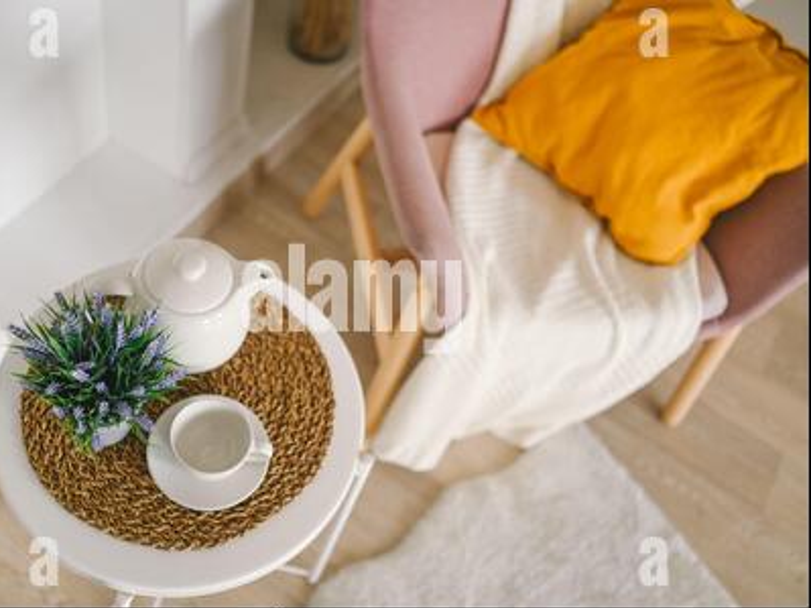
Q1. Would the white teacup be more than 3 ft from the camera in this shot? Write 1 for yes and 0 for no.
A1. 1

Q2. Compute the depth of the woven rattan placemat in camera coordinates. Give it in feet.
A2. ~4.8 ft

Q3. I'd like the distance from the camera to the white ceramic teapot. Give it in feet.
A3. ~4.6 ft

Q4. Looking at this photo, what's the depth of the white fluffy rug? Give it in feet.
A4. ~6.8 ft

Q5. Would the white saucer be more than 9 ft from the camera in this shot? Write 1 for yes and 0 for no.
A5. 0

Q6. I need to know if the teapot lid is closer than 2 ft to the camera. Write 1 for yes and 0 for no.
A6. 0

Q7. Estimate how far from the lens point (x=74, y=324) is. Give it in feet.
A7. ~4.5 ft

